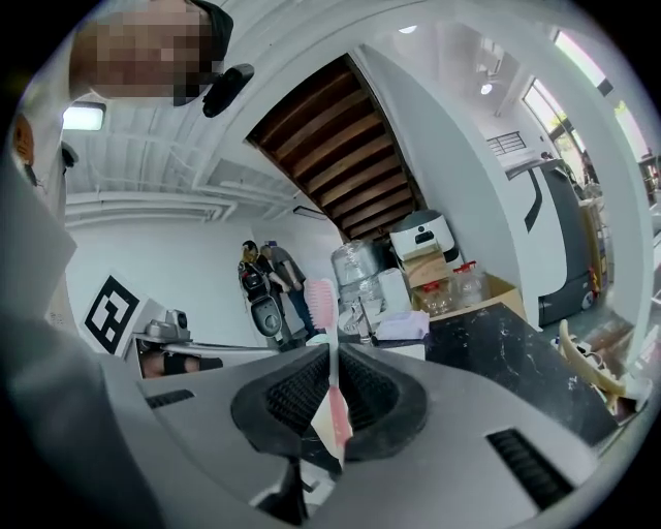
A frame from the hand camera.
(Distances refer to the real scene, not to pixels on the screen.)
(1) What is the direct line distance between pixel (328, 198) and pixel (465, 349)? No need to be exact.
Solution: Approx. 7ft
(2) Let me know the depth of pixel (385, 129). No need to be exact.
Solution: Approx. 4ft
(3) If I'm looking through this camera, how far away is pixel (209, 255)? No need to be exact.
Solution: Approx. 6ft
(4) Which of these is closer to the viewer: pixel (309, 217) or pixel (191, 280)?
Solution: Pixel (191, 280)
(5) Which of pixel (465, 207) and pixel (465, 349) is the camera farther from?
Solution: Pixel (465, 207)
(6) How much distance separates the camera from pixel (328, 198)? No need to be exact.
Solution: Approx. 7ft
